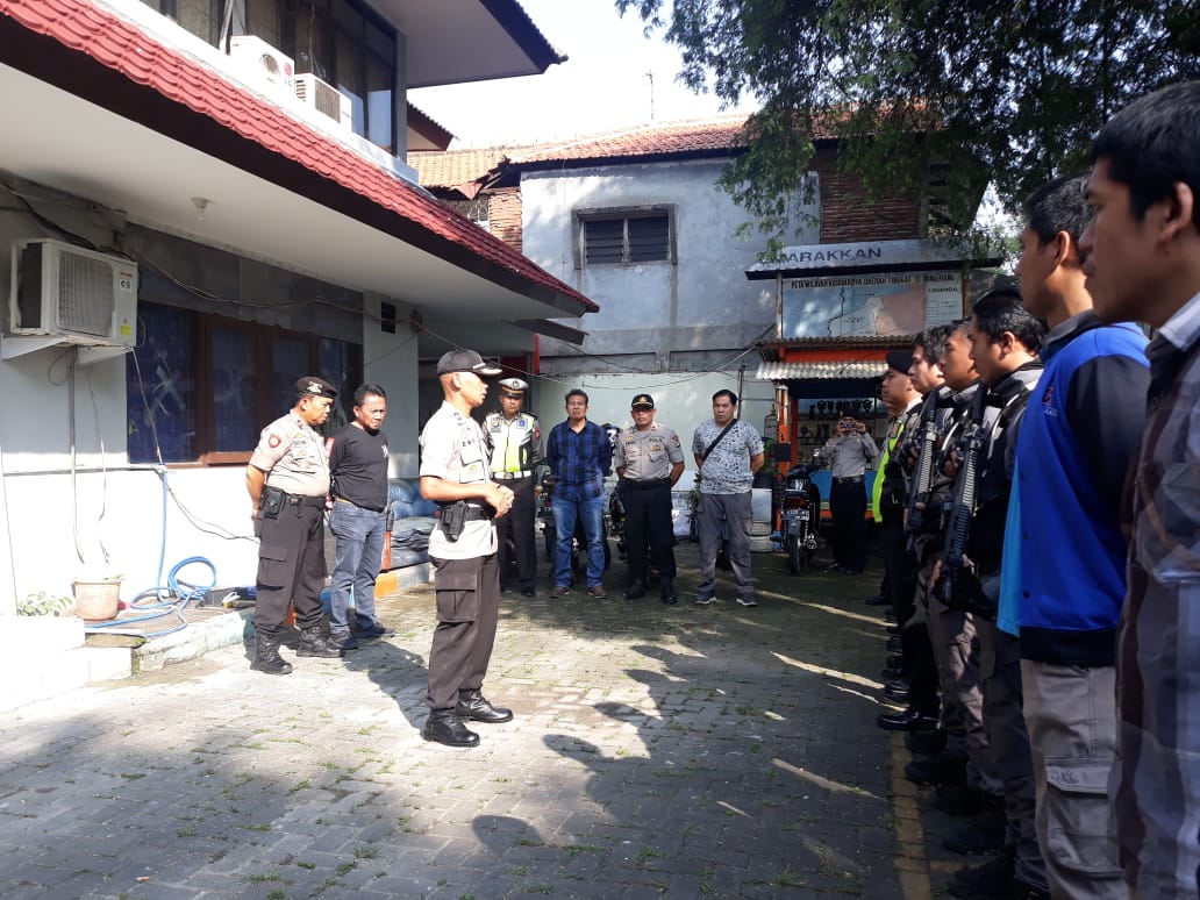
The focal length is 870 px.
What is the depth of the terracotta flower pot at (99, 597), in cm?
606.6
